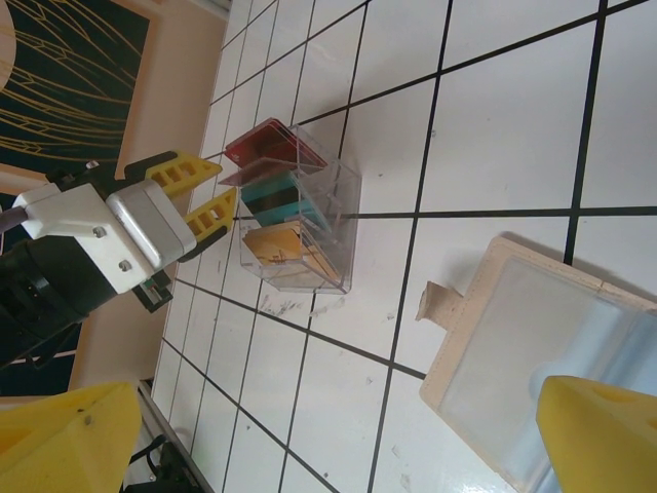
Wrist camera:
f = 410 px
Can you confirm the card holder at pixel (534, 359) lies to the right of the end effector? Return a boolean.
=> true
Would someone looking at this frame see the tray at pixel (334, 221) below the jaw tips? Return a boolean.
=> false
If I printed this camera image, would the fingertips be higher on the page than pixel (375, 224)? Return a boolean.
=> false
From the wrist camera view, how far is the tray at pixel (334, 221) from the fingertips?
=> approx. 9 inches
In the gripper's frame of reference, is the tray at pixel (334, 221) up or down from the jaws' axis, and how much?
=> 2 inches down
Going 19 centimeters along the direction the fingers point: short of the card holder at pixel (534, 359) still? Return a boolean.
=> false
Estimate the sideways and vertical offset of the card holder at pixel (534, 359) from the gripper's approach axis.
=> 4 inches right, then 2 inches down
